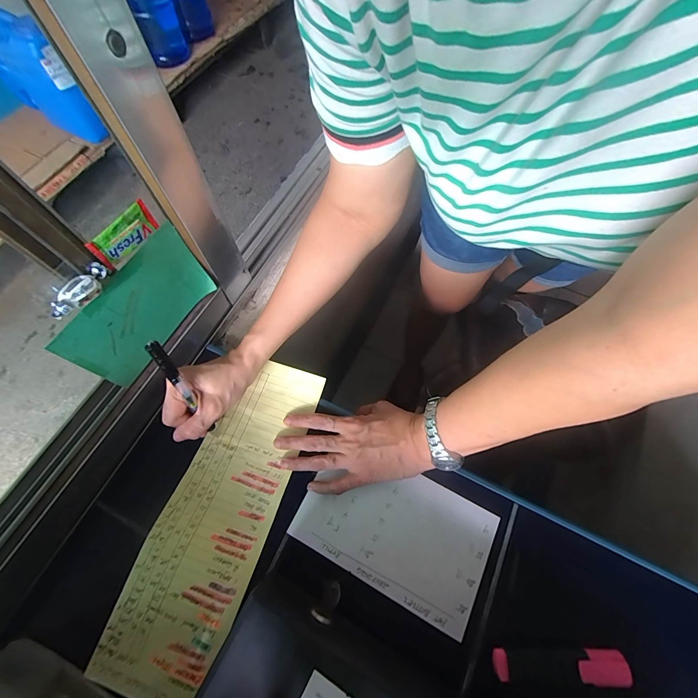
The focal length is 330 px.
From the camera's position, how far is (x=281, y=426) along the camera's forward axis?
37.7cm

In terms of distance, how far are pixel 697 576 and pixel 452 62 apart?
0.646 metres

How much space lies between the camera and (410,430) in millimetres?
335

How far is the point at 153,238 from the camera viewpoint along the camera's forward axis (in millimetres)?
298

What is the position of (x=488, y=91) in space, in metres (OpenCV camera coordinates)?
(0.073, -0.134, 0.171)

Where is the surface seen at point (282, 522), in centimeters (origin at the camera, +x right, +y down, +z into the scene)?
(-6.9, 17.9, 33.9)

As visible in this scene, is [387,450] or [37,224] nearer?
[37,224]

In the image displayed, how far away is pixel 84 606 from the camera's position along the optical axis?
1.290 ft

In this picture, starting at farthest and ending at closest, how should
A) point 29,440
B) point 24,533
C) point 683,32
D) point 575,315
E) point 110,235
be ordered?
point 29,440 > point 24,533 > point 110,235 > point 575,315 > point 683,32

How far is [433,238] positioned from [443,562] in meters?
0.485

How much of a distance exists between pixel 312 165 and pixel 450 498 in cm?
55.9

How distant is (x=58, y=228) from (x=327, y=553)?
360mm

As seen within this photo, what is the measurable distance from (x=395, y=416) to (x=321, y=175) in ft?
1.426

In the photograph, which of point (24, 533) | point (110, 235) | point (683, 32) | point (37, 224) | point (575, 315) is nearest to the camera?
point (683, 32)

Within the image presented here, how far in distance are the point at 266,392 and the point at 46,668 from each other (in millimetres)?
298

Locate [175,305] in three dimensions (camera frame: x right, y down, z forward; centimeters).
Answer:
(-18.9, -4.8, 35.9)

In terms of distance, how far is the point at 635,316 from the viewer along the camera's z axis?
145mm

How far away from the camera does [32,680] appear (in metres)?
0.271

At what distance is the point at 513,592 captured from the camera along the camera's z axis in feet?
1.030

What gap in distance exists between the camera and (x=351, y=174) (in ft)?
1.005

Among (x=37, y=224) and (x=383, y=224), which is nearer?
(x=37, y=224)

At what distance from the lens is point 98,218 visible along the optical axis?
6.727ft
